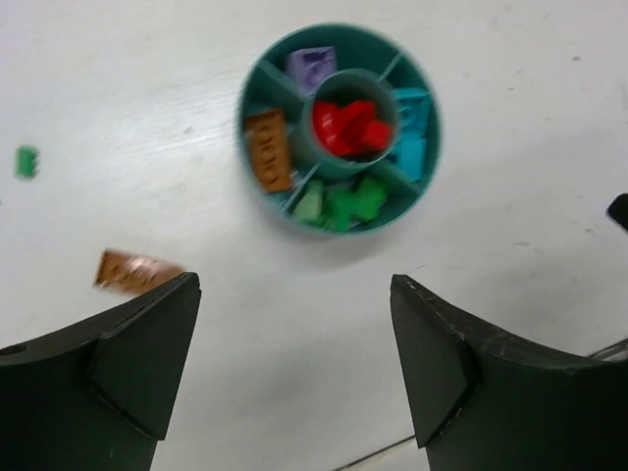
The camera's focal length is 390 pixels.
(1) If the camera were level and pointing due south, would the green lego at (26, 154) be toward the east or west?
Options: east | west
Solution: east
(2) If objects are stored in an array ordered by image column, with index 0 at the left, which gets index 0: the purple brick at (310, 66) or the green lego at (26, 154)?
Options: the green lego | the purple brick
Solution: the green lego
